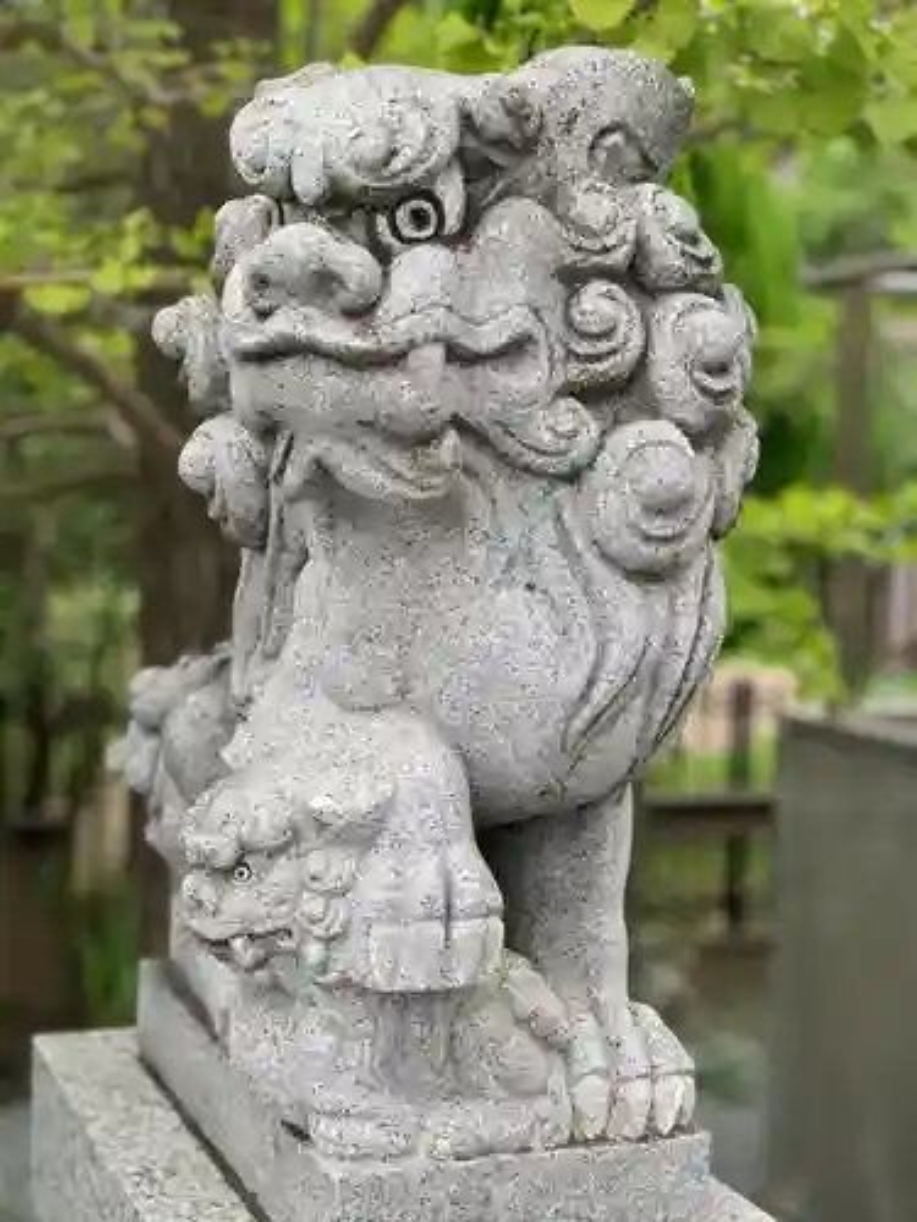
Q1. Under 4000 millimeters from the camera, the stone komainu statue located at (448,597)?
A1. yes

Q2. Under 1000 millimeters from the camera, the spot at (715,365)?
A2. no

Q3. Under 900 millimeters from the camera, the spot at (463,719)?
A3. no

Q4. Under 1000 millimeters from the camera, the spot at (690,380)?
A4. no

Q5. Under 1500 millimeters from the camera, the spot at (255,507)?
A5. no

